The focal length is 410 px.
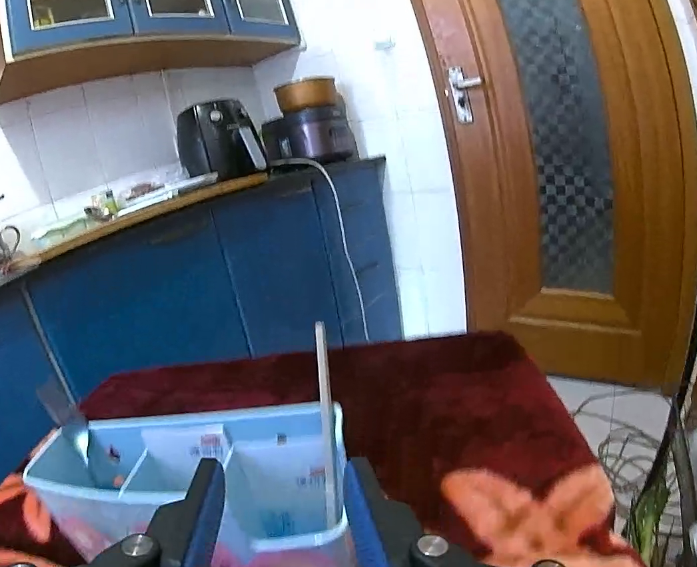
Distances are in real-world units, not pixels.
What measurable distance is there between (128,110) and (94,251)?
0.780m

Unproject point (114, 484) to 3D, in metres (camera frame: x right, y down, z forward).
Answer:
(-0.160, 0.135, 0.222)

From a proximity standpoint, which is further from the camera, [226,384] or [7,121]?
[7,121]

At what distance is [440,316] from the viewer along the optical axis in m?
1.590

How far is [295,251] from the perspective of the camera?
1.156 meters

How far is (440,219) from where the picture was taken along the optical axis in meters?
1.450

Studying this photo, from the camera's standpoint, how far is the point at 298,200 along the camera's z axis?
115.6 cm

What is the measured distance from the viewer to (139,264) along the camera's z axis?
0.768 metres

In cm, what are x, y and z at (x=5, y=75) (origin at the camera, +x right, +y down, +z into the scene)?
(-81.7, -60.7, 67.5)

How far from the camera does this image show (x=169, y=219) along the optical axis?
82.2 cm

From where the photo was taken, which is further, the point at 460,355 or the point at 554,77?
the point at 554,77

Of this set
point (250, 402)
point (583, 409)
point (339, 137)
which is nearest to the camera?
point (250, 402)

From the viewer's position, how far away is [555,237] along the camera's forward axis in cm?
117.9

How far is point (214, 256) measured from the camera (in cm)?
92.8

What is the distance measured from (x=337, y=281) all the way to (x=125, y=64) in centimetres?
101.3

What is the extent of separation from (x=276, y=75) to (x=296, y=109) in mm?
383

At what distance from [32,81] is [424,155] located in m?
1.273

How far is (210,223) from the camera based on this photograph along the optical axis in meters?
0.916

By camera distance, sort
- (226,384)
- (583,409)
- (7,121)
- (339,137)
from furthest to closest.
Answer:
(339,137), (583,409), (7,121), (226,384)

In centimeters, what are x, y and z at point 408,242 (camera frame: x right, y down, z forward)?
(22.9, -16.0, 155.8)

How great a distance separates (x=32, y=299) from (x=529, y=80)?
1362 mm

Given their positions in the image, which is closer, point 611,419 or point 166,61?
point 611,419

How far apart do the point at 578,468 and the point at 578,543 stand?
0.204 ft
